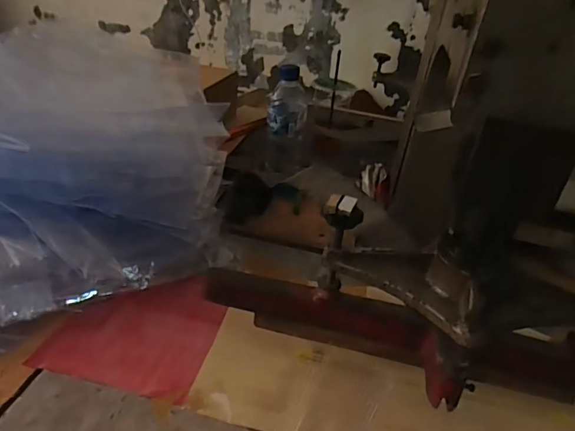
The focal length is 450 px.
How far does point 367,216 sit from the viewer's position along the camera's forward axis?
0.495 metres

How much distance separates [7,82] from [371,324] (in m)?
0.589

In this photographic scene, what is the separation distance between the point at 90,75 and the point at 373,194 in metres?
0.502

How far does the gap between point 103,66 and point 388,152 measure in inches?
23.12

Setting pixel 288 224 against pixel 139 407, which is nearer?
pixel 139 407

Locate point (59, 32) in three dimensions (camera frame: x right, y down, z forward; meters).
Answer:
(-0.345, -0.277, 0.686)

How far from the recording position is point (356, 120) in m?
1.142

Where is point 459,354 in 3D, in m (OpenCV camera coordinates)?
(0.144, 0.116, 0.379)

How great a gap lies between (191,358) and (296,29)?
1.508 metres

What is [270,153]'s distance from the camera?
0.793 metres

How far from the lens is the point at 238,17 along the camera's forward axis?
1.762m

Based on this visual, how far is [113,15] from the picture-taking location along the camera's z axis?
189.3 cm

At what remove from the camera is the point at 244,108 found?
118.5 centimetres

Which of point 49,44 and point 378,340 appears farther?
point 49,44

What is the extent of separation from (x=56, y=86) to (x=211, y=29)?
1.246 meters

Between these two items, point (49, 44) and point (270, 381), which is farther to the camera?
point (49, 44)

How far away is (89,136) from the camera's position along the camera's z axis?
1.961 ft

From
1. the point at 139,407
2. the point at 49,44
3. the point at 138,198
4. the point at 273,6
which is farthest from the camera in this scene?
the point at 273,6

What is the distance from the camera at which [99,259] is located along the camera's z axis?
48.6 cm

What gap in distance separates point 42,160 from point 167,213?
6.45 inches

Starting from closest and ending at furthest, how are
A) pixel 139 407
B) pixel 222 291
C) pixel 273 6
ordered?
pixel 139 407, pixel 222 291, pixel 273 6

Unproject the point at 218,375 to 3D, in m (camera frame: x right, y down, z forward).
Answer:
(-0.071, 0.166, 0.470)

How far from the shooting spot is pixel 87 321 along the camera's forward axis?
510mm
